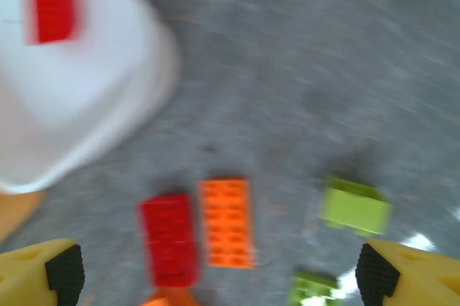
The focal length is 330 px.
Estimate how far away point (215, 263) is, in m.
0.24
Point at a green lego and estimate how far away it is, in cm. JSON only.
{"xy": [354, 204], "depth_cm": 18.3}
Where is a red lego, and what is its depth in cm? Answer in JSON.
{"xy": [169, 238], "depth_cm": 23.4}
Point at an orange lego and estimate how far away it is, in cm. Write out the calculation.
Pixel: (227, 222)
Edge pixels: (224, 178), (230, 267)
Span in the image = √((230 - 224)² + (267 - 178)²) = 89 px
Actual span ≈ 6.4 cm
Distance = focal length · actual span / span in the image = 330 · 6.4 / 89 = 23.7 cm
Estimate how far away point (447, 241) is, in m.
0.20
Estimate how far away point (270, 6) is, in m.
0.22
